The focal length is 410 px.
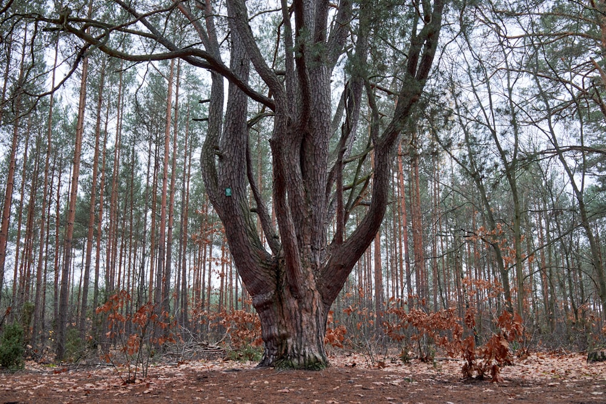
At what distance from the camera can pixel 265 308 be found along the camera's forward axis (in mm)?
4754

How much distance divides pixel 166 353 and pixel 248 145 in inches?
186

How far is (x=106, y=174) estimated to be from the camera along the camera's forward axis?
631 inches

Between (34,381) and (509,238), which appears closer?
(34,381)

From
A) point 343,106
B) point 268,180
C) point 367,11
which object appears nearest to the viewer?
point 367,11

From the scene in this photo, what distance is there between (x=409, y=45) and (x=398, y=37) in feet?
0.58

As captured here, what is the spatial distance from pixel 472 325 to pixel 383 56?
334 cm

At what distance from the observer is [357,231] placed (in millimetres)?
4660

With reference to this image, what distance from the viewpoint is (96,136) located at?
472 inches

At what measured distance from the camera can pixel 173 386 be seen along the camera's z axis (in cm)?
404

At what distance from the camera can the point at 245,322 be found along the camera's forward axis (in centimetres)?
765

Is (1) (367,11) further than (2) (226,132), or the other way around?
(2) (226,132)

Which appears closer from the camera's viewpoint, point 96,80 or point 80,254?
point 96,80

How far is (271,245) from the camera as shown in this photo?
211 inches

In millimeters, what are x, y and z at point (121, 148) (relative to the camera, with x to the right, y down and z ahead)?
(-6899, -2027, 15500)

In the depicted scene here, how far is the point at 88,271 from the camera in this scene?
10.7 metres

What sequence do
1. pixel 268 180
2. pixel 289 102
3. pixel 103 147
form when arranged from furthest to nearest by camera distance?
pixel 268 180, pixel 103 147, pixel 289 102

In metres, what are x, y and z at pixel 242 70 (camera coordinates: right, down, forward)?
(-0.86, -1.88, 5.83)

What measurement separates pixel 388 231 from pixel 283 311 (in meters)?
16.2

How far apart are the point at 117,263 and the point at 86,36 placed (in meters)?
16.6

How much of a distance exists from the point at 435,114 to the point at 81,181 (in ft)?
53.0

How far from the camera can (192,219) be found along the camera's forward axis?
1938cm

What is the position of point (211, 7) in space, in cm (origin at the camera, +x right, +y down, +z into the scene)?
(-148, -315, 659)
